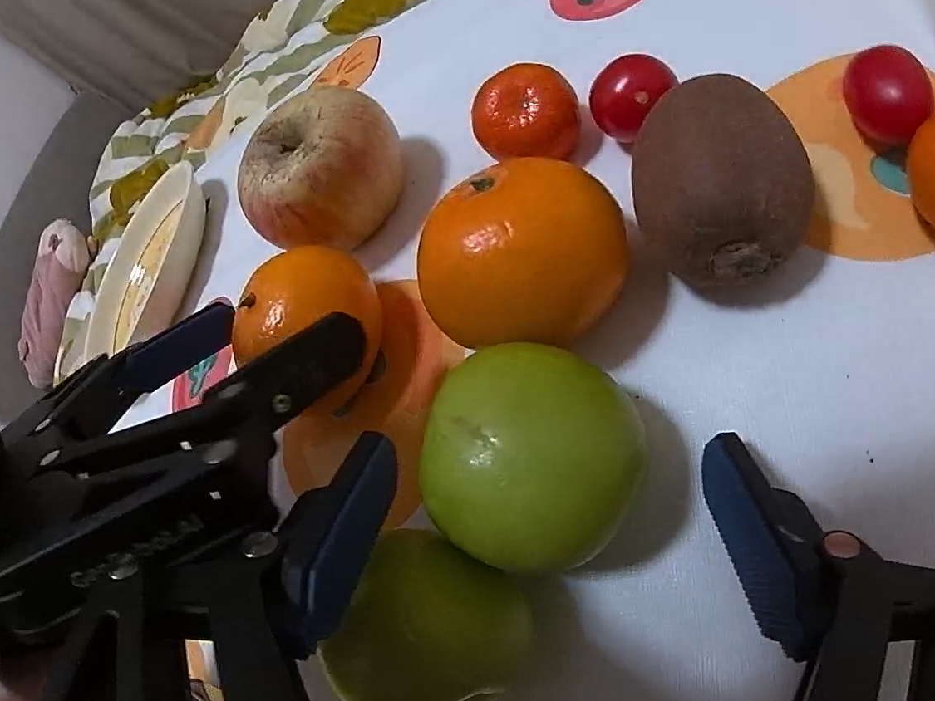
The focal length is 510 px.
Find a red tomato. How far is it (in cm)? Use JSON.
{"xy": [628, 87], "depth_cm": 14.7}
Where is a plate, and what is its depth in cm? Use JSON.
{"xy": [139, 271], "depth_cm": 36.3}
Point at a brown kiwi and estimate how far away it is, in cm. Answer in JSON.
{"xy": [720, 169], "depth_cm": 11.1}
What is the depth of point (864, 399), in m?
0.106
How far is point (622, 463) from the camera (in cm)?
9.8
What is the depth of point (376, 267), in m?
0.205
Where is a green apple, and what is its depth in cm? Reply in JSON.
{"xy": [532, 466], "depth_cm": 9.2}
